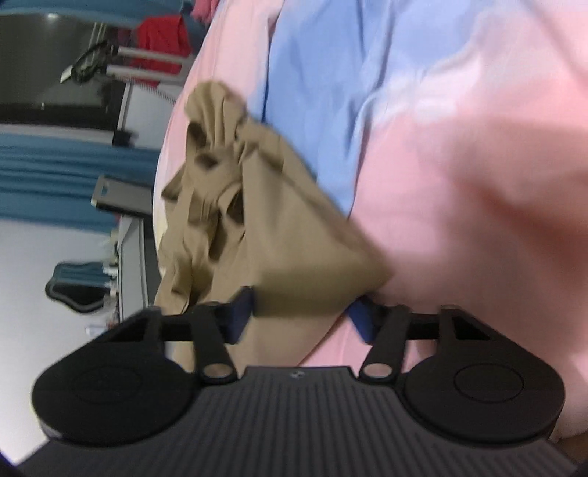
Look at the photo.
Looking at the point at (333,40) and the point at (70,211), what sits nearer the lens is the point at (333,40).
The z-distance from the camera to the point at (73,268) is 132.3 cm.
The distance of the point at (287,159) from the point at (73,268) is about 187.9 cm.
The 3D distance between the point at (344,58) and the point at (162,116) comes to 164.1 cm.
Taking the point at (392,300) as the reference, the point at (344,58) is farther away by 2.9 cm.
